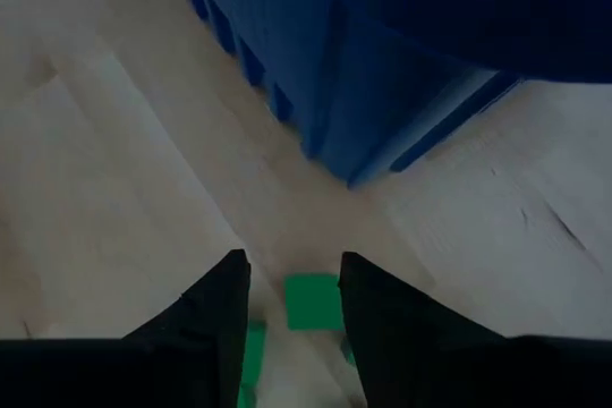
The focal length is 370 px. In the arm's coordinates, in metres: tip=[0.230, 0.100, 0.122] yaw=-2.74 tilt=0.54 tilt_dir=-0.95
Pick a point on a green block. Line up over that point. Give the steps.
Green block: at (312, 288)
Spot straight below the gripper: (303, 268)
Offset right in the image ≈ 0.005 m
Offset up in the image ≈ -0.011 m
Image right, in the arm's axes = (cos(yaw), sin(yaw)) = (cos(-2.74), sin(-2.74)) = (-0.920, -0.391)
Image up, in the arm's axes = (-sin(yaw), cos(yaw)) = (0.391, -0.920)
Move = offset right × image right + offset up × image up = 0.005 × (-0.920, -0.391) + (-0.011) × (0.391, -0.920) = (-0.009, 0.008) m
Goal = tip + move = (0.230, 0.100) + (-0.009, 0.008) = (0.221, 0.108) m
Distance to move = √((-0.009)² + 0.008²) = 0.012 m
Lined up before the move (within 0.02 m)? 0.012 < 0.02, so yes
